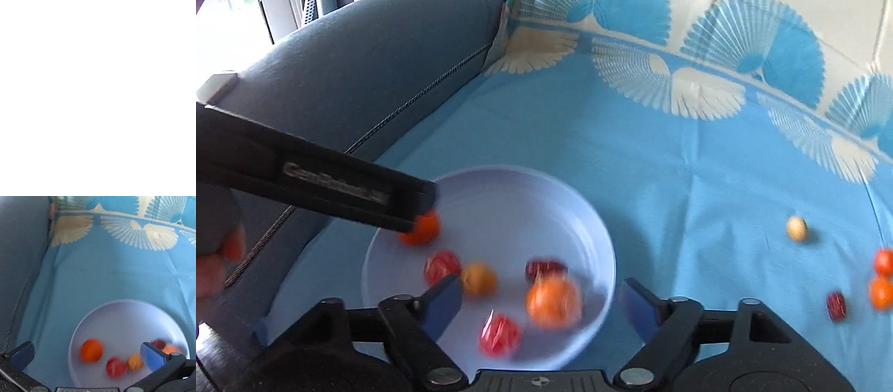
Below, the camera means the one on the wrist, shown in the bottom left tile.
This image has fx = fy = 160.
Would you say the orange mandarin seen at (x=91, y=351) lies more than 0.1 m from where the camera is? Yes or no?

Yes.

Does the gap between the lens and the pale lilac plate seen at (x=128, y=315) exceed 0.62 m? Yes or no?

No.

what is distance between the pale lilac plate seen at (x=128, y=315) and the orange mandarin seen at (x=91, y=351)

Approximately 0.096 m.

